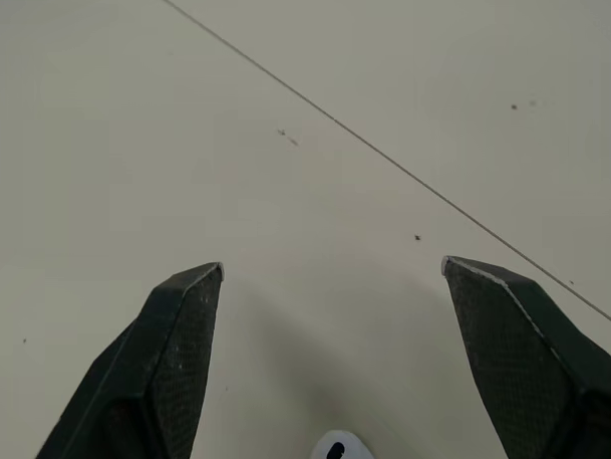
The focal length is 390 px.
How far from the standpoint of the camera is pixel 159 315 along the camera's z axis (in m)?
0.069

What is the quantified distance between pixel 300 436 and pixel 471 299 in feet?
0.223

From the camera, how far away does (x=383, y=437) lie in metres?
0.119

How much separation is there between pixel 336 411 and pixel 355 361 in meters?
0.017

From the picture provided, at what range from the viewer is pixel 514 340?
70mm

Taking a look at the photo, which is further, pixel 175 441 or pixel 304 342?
pixel 304 342

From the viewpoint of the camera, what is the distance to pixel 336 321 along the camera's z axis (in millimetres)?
135

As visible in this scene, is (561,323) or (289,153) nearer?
(561,323)

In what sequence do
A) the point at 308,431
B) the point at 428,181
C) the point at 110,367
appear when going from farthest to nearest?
the point at 428,181 > the point at 308,431 > the point at 110,367

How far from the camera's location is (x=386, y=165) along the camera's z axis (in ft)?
0.565

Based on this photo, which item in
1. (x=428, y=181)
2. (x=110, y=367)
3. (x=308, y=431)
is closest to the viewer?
(x=110, y=367)

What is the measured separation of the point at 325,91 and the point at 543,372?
16.2 cm

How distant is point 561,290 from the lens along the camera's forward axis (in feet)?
0.488

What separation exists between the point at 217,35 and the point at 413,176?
12.7cm

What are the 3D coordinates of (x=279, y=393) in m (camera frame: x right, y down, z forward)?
(-0.008, 0.052, 0.122)

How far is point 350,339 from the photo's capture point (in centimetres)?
13.2

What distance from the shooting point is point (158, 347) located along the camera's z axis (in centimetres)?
6.3

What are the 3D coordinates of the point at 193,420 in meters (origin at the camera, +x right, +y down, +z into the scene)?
(-0.022, 0.037, 0.074)

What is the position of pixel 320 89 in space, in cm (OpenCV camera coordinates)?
(0.7, -6.9, 19.4)

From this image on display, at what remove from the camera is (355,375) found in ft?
0.419

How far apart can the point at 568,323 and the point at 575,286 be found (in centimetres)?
10.4

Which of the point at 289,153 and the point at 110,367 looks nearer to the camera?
the point at 110,367
